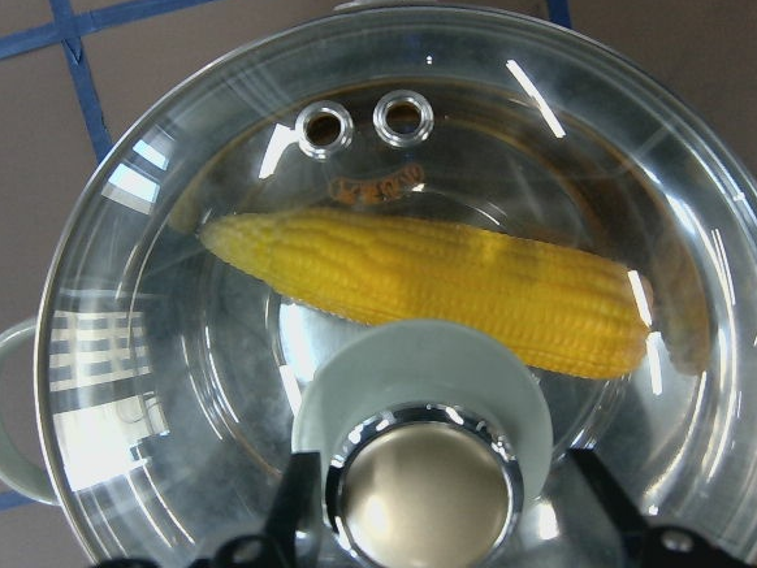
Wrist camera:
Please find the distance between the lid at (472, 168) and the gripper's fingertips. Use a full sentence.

The gap from the gripper tips to the lid at (472, 168) is around 0.130 meters.

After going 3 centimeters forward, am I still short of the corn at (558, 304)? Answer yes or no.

Yes.

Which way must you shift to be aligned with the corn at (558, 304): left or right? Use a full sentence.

In the photo, the corn at (558, 304) is found to the right of the gripper.

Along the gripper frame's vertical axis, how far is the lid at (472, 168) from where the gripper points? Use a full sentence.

The gripper's vertical error to the lid at (472, 168), expressed in its own frame, is 0.086 meters up.

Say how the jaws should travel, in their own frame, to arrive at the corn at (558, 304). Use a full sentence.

The fingertips will meet the corn at (558, 304) after a gripper-frame move of 0.048 meters right, 0.035 meters up and 0.067 meters forward.

